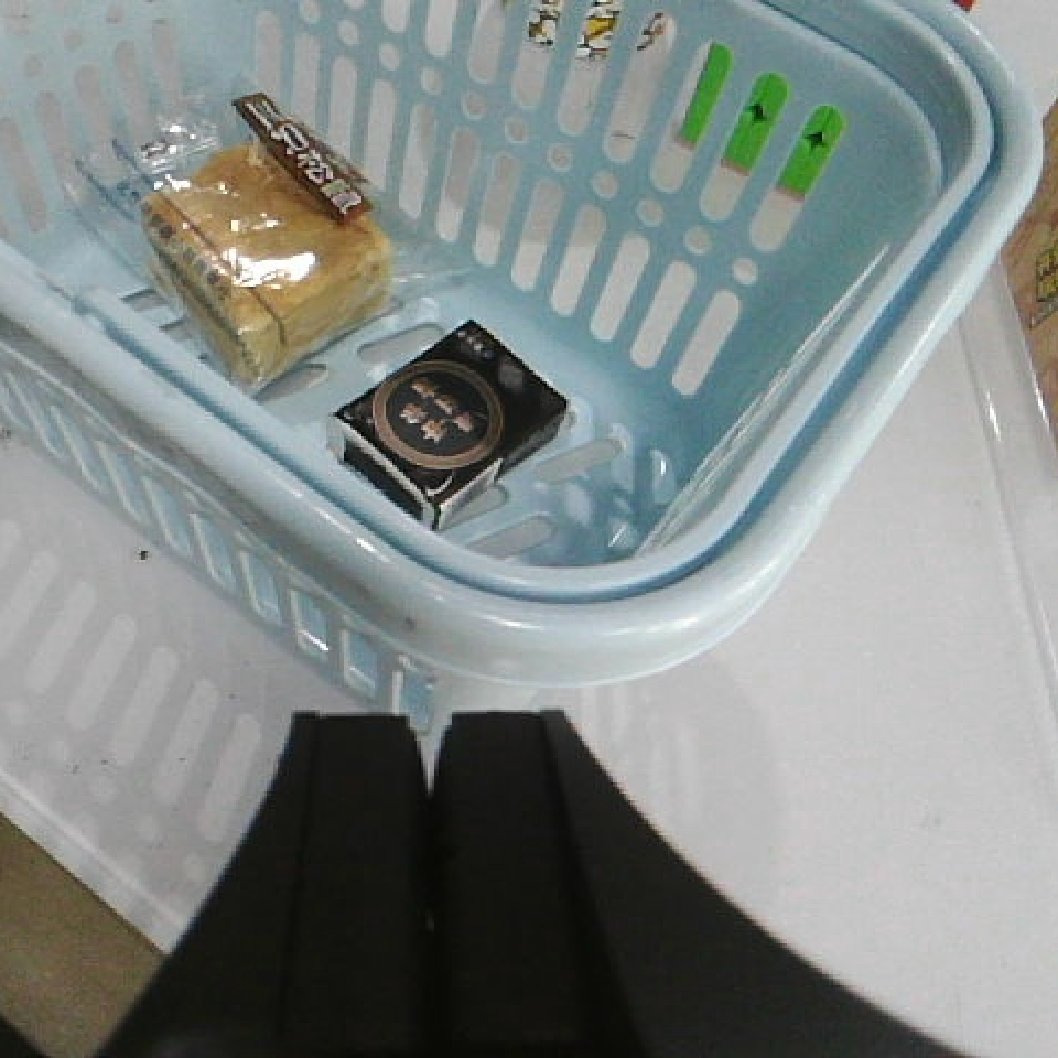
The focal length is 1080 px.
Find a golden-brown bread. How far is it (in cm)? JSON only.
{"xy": [272, 276], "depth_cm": 39.8}
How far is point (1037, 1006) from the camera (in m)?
0.35
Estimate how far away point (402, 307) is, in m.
0.45
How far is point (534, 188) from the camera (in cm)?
39.8
